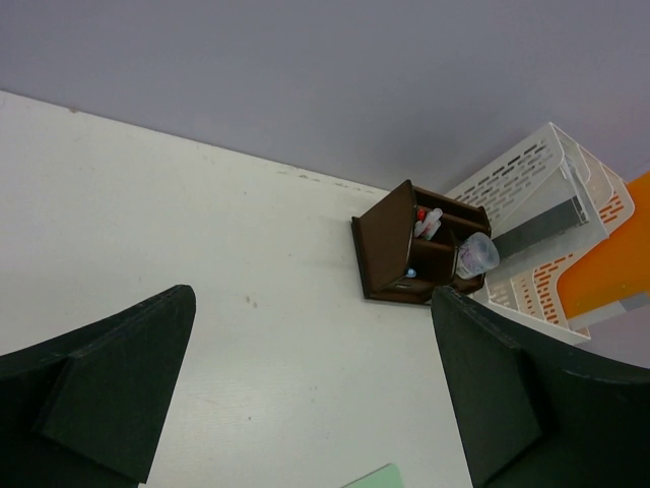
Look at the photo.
Taking depth into account, the spot at pixel (29, 254) and the spot at pixel (537, 219) are 67cm apart.
Along the camera's viewing axis, the spot at pixel (537, 219) is 63cm out.
Comparing the spot at pixel (132, 250) and the spot at pixel (27, 304), the smaller distance from the camera belongs to the spot at pixel (27, 304).
Looking through the camera, the spot at pixel (378, 205) is about 62cm away.
The distance from the camera to the spot at pixel (113, 58) is 43cm.
The camera sees the spot at pixel (29, 254) at a depth of 38cm.
The spot at pixel (540, 85) has a depth from the camera of 60cm.
Going straight from the spot at pixel (378, 205) to the spot at pixel (113, 58) covers 39cm.
